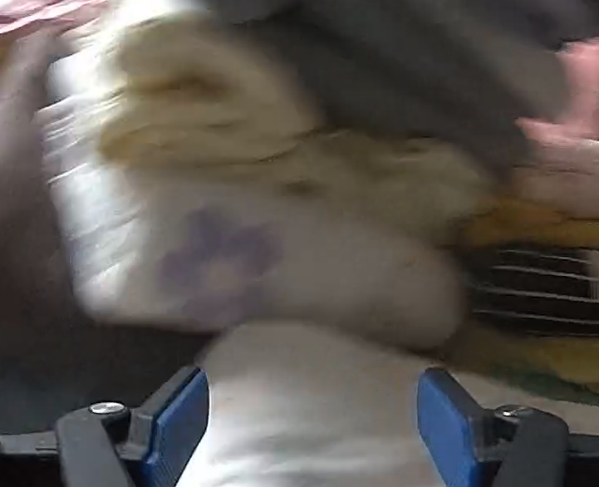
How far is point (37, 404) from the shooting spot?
256 millimetres

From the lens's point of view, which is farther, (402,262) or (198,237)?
(402,262)

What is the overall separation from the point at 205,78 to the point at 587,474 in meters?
0.204

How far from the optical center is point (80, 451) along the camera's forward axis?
0.087 metres

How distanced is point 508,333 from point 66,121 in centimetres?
27.1

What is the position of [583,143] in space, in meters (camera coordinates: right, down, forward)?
(0.180, -0.064, 0.362)

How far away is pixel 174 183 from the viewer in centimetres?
24.4

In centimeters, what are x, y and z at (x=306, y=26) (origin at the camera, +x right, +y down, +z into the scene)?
(0.3, -9.1, 24.9)

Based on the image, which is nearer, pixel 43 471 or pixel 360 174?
pixel 43 471

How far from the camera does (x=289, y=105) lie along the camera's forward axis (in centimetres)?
25.9

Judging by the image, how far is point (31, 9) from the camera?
0.524 meters

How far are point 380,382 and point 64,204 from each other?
0.532 feet

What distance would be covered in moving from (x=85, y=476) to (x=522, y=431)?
0.068 metres

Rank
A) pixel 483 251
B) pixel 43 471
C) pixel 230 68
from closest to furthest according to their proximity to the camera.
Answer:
pixel 43 471 < pixel 230 68 < pixel 483 251

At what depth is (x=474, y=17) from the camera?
0.284 meters

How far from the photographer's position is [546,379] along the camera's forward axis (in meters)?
0.331

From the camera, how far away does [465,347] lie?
0.347m

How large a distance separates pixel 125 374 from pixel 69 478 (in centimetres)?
18.8

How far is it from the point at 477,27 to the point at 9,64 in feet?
1.298

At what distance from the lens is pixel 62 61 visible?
350 mm

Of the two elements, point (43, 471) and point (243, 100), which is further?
point (243, 100)

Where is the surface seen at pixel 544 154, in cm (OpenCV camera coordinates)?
(14.5, -5.3, 34.7)

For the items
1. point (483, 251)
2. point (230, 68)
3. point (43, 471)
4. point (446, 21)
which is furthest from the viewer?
point (483, 251)
